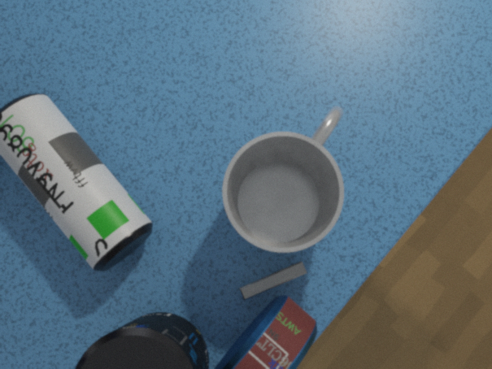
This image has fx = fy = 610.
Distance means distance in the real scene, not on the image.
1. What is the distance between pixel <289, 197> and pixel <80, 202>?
15.6 cm.
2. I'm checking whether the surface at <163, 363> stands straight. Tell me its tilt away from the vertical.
90°.
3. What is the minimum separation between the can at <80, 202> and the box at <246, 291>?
7.7 cm.
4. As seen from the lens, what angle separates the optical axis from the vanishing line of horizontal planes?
83°.
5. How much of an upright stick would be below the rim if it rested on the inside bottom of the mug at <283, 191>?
7.6 cm.
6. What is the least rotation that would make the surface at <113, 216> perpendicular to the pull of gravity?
25°.
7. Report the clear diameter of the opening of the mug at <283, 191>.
7.4 cm.
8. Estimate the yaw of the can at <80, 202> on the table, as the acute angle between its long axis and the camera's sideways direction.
50°.
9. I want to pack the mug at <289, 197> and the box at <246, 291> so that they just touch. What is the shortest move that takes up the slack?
1.3 cm.
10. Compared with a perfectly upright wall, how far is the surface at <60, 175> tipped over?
88°.
